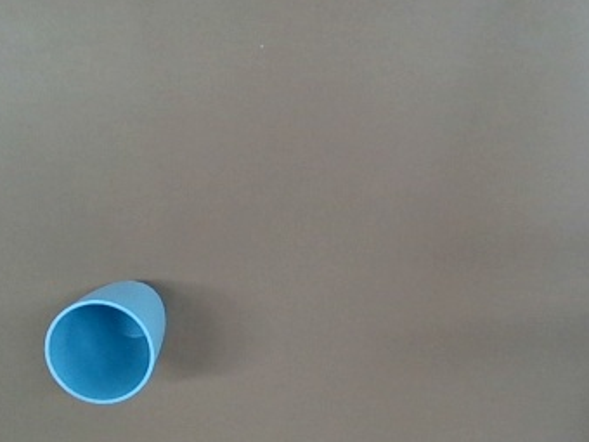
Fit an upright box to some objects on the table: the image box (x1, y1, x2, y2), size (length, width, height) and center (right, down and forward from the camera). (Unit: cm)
1. light blue cup: [45, 281, 166, 404]; [8.0, 7.7, 10.3]; [-13.9, 8.3, 52.2] cm

